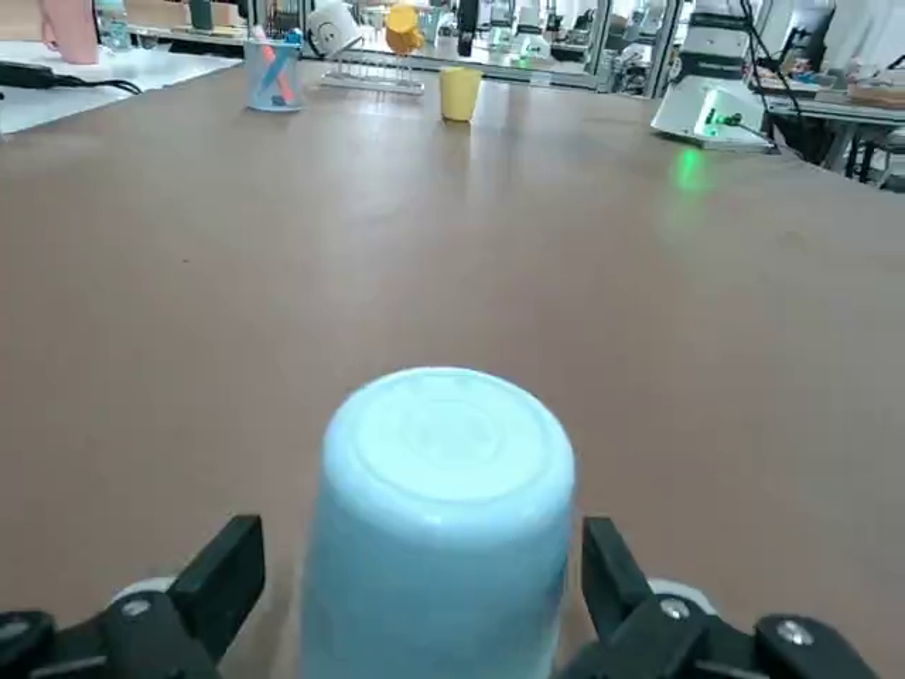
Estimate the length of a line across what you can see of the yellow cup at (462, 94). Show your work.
True size ≈ 6.4 cm
Edges: (441, 94), (477, 94)
Apparent size = 477 − 441 = 36 px
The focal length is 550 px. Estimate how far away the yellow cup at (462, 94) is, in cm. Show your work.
Depth = focal length × true size / apparent size = 550 × 6.4 / 36 = 97.8 cm
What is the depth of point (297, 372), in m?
0.28
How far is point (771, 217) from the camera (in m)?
0.64
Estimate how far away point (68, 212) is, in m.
0.42
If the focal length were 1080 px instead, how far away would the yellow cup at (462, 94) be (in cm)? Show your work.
Depth = focal length × true size / apparent size = 1080 × 6.4 / 36 = 192.0 cm
